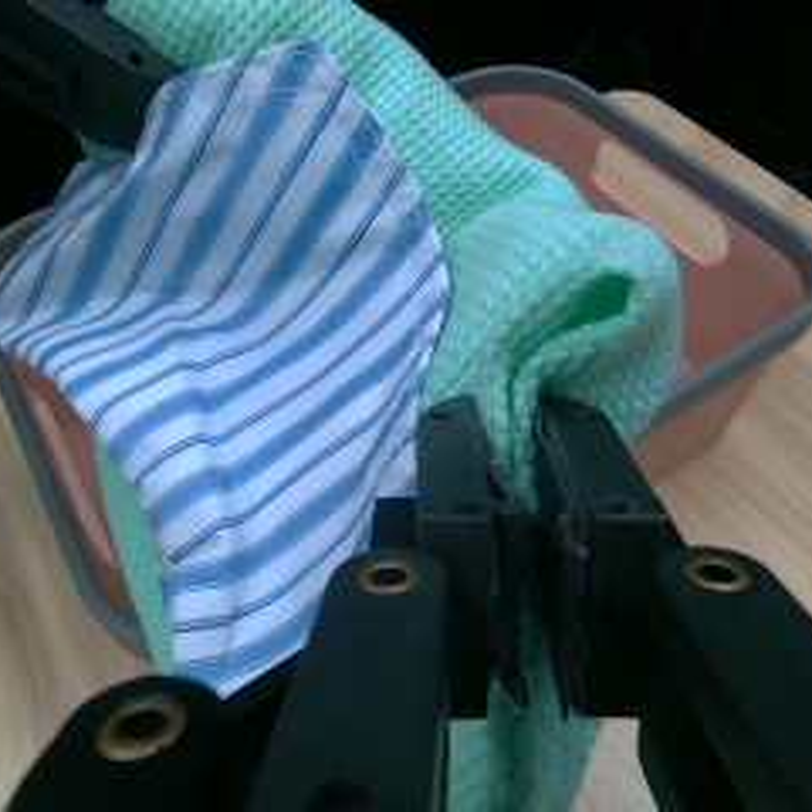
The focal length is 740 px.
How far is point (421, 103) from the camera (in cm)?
13.9
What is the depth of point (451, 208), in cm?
13.4
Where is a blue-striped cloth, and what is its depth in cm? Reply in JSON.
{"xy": [221, 292], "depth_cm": 14.1}
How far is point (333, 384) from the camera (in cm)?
12.4
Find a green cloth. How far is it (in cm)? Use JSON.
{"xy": [563, 312], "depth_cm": 10.0}
